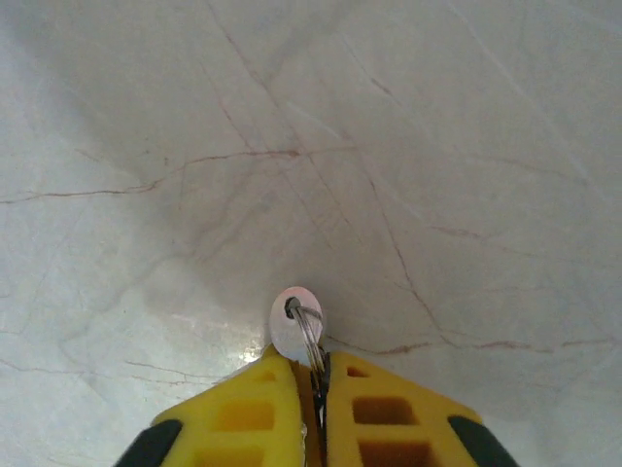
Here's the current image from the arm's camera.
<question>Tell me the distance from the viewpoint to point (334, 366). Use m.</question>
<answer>0.083 meters.</answer>
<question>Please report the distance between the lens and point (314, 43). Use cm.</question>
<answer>8.1 centimeters.</answer>
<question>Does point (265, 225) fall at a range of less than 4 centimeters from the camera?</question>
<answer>No.</answer>
